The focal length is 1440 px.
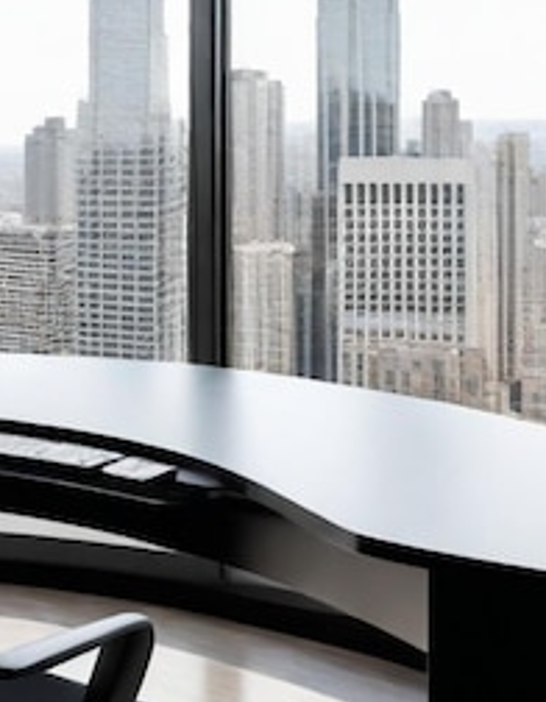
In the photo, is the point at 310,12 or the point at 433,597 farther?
the point at 310,12

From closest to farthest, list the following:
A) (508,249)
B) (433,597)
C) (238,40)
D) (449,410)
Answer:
(433,597)
(449,410)
(508,249)
(238,40)

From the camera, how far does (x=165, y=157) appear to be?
4233 millimetres

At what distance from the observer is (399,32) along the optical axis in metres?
3.68

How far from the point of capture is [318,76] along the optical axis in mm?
3861

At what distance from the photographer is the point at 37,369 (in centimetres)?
311

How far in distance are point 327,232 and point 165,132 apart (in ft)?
2.17

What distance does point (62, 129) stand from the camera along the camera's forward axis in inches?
172

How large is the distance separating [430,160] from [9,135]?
144 centimetres

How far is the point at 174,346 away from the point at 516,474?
2.28m

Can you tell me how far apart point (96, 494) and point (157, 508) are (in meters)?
0.14

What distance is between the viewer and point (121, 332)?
14.2 ft

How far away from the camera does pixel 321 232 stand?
389 centimetres

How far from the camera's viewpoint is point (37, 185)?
173 inches

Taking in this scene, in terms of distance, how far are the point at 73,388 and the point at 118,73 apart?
1687 millimetres

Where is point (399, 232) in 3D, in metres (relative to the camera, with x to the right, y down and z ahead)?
(0.32, -0.30, 3.72)

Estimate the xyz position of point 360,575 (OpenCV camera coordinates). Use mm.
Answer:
(127, 328, 2115)

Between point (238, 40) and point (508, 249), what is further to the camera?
point (238, 40)

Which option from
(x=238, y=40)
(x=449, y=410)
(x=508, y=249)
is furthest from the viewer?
(x=238, y=40)

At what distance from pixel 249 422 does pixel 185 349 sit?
1.77 m

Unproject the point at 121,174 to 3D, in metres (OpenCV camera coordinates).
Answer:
(-0.46, -0.53, 4.30)

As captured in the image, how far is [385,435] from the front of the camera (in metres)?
2.36

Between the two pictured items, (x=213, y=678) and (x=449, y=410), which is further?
(x=213, y=678)
